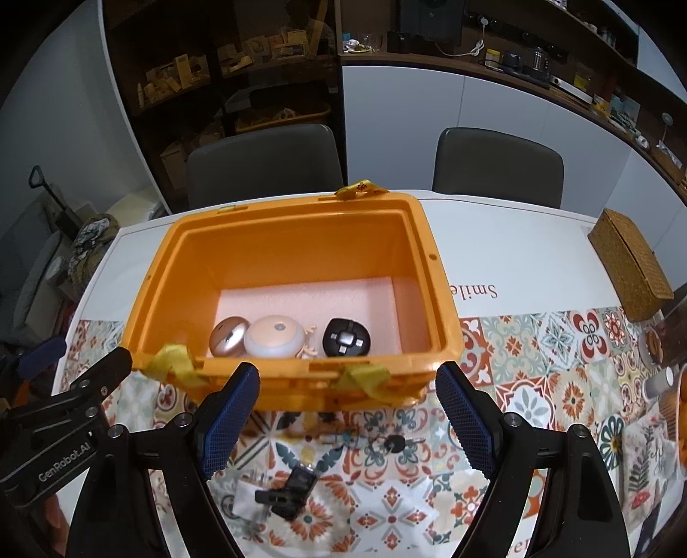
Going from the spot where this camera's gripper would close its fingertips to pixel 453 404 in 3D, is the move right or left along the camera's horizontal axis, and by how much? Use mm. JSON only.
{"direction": "right", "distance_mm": 42}

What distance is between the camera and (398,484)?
230mm

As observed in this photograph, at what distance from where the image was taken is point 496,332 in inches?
12.88

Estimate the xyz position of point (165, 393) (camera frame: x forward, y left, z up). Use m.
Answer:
(0.291, 0.256, -0.138)

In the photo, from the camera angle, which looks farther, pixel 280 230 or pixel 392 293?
pixel 392 293

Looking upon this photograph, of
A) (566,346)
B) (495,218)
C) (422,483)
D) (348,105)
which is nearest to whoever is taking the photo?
(422,483)

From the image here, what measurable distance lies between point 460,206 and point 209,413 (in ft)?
1.764

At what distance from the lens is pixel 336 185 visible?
0.568 meters

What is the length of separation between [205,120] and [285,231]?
48.76 inches

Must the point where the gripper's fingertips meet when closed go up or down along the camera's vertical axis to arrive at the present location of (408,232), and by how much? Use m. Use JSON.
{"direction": "up", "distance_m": 0.099}

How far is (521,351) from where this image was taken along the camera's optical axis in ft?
1.008

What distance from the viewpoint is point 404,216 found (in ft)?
0.875

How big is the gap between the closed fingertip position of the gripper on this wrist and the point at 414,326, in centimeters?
13.3

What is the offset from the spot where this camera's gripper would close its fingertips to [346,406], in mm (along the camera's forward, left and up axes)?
(137, 2, -82)

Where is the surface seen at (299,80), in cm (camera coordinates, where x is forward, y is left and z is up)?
(95.1, 23.2, 104.0)

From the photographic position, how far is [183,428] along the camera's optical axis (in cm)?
6.7

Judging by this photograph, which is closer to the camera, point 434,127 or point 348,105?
point 348,105

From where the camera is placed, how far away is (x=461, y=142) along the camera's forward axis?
0.443 metres

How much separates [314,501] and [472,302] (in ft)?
1.090

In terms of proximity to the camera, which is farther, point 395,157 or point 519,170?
point 395,157

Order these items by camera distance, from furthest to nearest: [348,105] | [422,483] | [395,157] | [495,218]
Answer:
[395,157]
[348,105]
[495,218]
[422,483]

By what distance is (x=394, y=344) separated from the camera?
12.31 inches

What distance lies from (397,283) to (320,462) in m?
0.237

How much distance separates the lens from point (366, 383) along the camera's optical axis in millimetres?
153

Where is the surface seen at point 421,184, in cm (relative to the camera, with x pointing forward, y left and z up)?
(92.6, -28.4, 42.7)

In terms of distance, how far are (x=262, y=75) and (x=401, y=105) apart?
80.5cm

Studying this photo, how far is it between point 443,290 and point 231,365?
166 mm
